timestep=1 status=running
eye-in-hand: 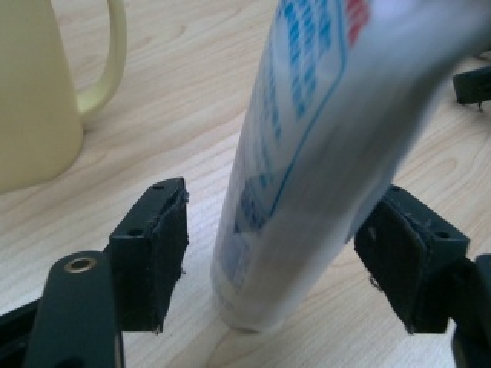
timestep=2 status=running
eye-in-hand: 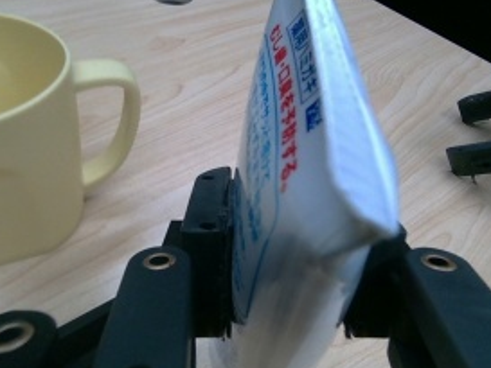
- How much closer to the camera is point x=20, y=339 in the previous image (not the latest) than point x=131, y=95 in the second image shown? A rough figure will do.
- 13 cm
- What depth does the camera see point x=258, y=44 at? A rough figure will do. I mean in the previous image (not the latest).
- 28 cm
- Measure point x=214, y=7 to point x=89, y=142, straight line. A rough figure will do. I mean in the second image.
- 25 cm
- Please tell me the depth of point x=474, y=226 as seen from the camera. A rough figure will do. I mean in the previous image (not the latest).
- 20 cm
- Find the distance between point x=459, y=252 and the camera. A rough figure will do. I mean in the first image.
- 7 cm
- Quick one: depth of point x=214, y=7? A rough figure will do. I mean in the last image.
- 44 cm
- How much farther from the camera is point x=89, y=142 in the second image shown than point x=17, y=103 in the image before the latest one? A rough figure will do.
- 13 cm
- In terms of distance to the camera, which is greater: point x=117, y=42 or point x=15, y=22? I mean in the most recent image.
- point x=117, y=42
